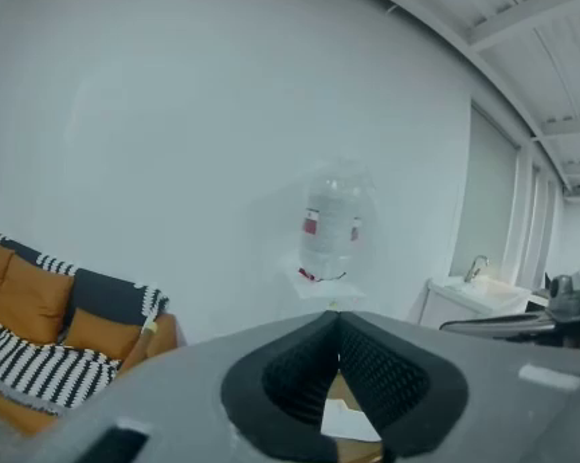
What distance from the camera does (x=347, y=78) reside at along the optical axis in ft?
3.027

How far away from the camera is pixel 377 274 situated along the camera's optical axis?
44.95 inches

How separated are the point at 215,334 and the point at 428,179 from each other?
5.234ft

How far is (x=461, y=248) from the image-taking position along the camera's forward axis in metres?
1.459

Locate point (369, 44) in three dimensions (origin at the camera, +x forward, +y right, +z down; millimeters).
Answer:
(901, 438, -1174)

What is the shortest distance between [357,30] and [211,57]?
89.8 cm

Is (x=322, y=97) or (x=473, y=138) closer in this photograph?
(x=322, y=97)

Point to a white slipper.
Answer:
(349, 423)

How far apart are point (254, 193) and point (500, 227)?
2.717 metres

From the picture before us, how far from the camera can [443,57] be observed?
99.6 centimetres

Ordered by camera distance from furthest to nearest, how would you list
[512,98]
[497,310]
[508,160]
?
[508,160]
[512,98]
[497,310]

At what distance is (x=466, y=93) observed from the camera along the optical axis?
3.572 ft

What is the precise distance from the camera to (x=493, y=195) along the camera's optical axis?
150.7 centimetres

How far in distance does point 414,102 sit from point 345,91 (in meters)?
0.522

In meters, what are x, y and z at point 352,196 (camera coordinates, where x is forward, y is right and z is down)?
(0.781, 0.249, -0.141)

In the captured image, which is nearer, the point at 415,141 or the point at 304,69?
the point at 304,69

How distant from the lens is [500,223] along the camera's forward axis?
63.24 inches

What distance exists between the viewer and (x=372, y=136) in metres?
1.001
